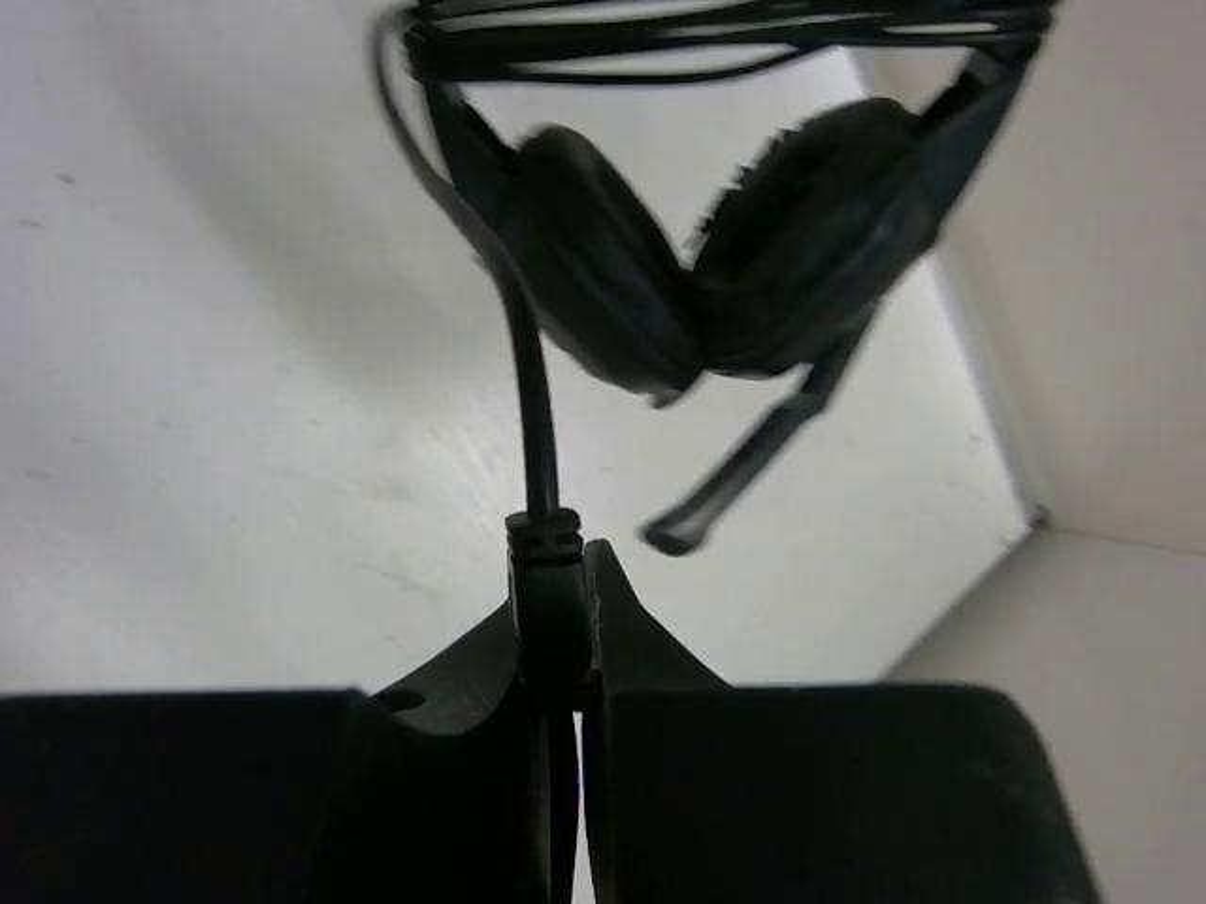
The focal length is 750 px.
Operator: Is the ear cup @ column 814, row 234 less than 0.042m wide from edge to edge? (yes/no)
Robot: No.
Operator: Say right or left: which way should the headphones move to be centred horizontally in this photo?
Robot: left
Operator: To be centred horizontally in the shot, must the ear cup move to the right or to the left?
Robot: left
